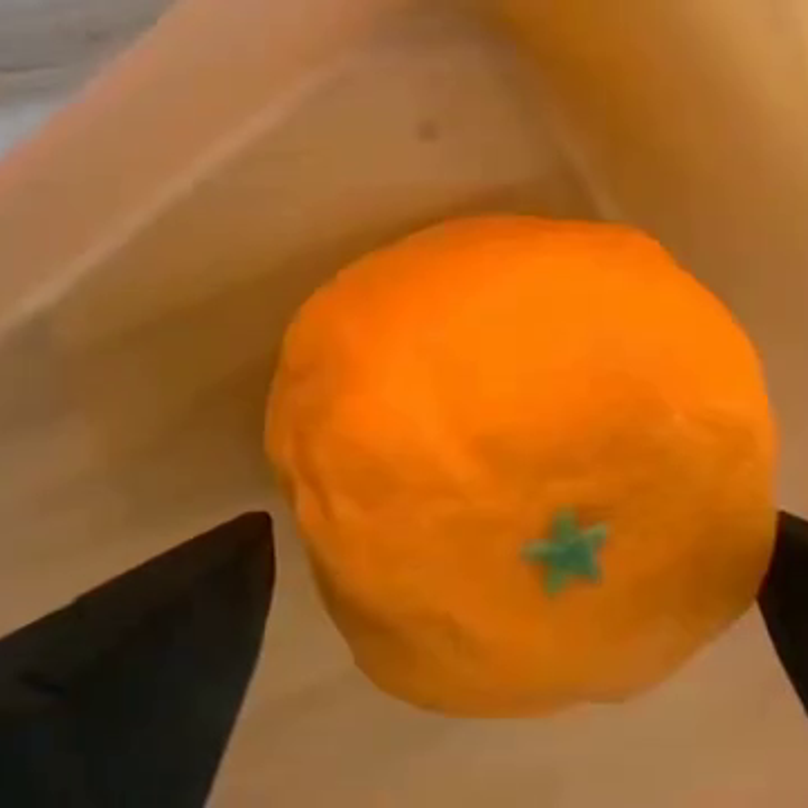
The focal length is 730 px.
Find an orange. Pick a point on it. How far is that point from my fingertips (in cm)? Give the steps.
Where the fingertips would meet: at (518, 538), depth ≈ 11.0 cm
Orange: at (528, 458), depth ≈ 8.1 cm
Forward = object depth − fingertip depth = 8.1 − 11.0 = -2.9 cm
Right of the fingertips ≈ -0.1 cm
Down from the fingertips ≈ -1.4 cm
Distance = √(forward² + right² + down²) = √((-2.9)² + (-0.1)² + (-1.4)²) = 3.2 cm
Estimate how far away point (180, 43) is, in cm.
10.6
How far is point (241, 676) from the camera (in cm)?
9.4
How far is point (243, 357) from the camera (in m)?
0.124
